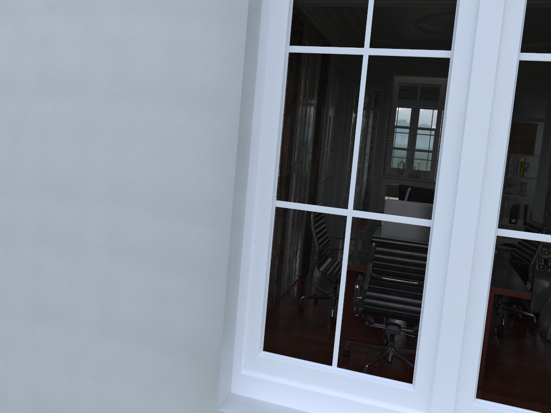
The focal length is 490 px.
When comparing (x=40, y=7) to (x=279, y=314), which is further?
(x=279, y=314)

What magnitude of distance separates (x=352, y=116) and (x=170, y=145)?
18.1 ft

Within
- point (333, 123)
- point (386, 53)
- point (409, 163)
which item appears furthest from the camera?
point (409, 163)

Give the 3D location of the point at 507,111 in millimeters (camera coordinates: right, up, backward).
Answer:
(709, 291, -1471)

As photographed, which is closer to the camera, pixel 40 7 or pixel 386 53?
pixel 386 53

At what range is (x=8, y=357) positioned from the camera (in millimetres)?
2337

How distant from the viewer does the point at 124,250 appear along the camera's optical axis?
2.08 meters

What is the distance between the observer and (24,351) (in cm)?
230

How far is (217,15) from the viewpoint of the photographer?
184cm

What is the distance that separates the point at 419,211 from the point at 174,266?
7.93ft

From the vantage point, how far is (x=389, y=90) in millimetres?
6932

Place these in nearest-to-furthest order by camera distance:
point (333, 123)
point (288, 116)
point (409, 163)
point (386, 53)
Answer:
point (386, 53)
point (288, 116)
point (333, 123)
point (409, 163)

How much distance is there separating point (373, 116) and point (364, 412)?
9.58 meters

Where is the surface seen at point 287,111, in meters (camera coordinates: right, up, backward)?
(0.11, 0.88, -4.46)

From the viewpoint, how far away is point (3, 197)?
2.25 metres

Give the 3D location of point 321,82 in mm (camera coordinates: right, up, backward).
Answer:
(540, 1448, -5615)

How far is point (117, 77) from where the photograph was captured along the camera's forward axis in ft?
6.56

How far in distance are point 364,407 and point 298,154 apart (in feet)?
11.7

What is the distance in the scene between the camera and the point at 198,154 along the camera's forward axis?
193 cm

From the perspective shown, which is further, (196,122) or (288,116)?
(288,116)

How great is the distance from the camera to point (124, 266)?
2.09 m

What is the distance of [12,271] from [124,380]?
0.73 m

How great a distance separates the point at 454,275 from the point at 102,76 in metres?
1.58
